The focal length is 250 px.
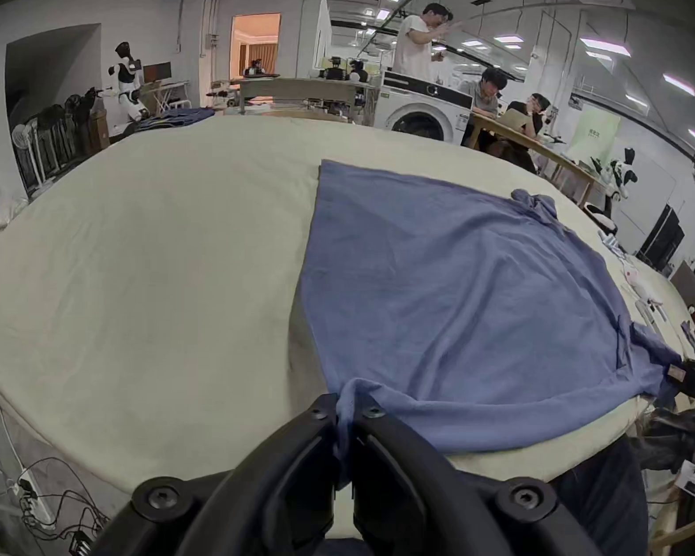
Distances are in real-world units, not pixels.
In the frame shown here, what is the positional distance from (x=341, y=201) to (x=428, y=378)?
257mm

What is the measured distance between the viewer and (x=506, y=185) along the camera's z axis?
0.653 m

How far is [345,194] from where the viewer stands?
36.0 centimetres

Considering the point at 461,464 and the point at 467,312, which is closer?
the point at 461,464

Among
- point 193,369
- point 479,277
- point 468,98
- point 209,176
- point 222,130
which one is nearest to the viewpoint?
point 193,369

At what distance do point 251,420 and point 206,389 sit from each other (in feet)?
0.130

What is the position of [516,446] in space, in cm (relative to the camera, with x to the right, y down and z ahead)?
(11.6, 11.3, 12.0)

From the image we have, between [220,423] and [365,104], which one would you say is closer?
[220,423]

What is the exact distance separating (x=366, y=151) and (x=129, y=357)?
0.619 metres

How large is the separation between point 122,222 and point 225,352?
0.886 feet

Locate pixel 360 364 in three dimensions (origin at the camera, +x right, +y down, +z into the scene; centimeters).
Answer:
(1.0, 6.5, 18.1)

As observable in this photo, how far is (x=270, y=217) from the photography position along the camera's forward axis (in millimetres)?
299

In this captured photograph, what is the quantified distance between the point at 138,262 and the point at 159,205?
12.6cm

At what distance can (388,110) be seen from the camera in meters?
1.252

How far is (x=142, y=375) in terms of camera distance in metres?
0.138

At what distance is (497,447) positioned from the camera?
0.391 ft

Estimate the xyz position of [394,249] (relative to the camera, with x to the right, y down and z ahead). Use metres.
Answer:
(0.054, -0.032, 0.284)

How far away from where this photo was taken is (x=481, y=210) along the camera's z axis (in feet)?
1.307

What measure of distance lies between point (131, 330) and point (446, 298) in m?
0.297

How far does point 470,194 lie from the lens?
0.448 metres

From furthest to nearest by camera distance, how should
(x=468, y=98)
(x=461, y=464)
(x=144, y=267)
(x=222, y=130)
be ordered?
(x=468, y=98)
(x=222, y=130)
(x=144, y=267)
(x=461, y=464)

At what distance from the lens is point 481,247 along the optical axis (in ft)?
1.037

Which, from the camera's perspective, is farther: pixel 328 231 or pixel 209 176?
pixel 209 176
